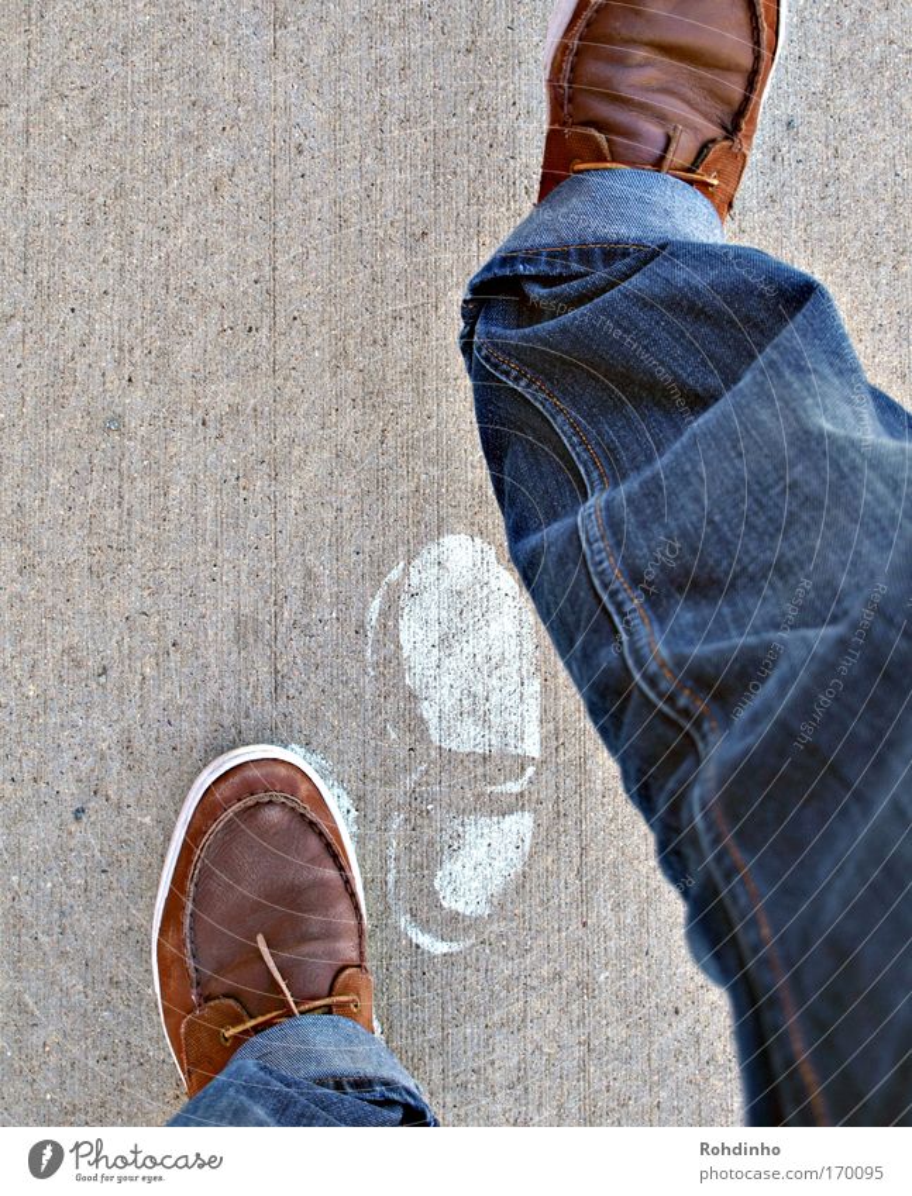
- Now find how far the denim pant leg @ (309,1082) is from the white rubber sole @ (183,826). No need to be exact.
- 15 centimetres
- Compute the depth of the jeans cuff @ (618,213) in camera coordinates. No need to be exact.
- 79 centimetres
- How far away does the spot at pixel (791,603) sit from the point where this was shot? No need to be exact.
- 68 centimetres
- Need depth of the denim pant leg @ (309,1082) from the camera. No need to be exact.
- 82 centimetres
- Need depth of the white rubber sole @ (183,826) from the camera. No need to be exact.
- 85 centimetres
- I want to know how far the spot at pixel (880,10) is from the camera. No need to be exact.
- 89 centimetres
- What's the z-distance of the brown leather shoe @ (257,910) from the camera? No need to be exact.
- 87 centimetres
